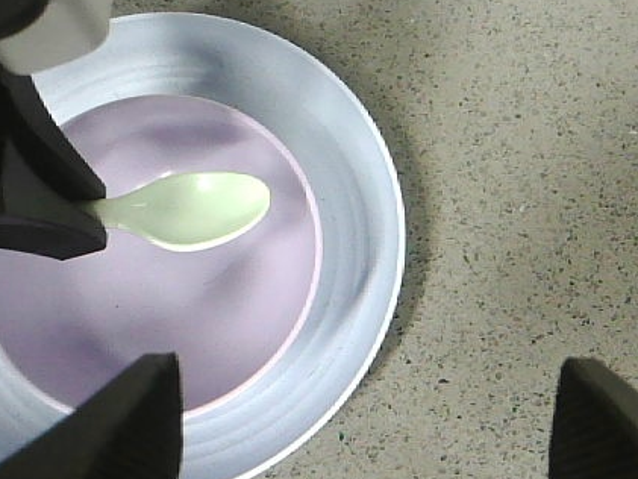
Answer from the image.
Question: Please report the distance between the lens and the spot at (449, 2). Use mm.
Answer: Around 403 millimeters.

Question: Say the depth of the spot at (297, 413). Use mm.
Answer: Around 322 millimeters.

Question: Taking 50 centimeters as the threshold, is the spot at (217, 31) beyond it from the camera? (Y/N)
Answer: N.

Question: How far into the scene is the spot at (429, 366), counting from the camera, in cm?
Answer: Around 34.1 centimeters.

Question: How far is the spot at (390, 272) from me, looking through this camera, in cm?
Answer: Around 33.6 centimeters.

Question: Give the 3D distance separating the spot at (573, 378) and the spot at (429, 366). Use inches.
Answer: Around 9.3 inches.

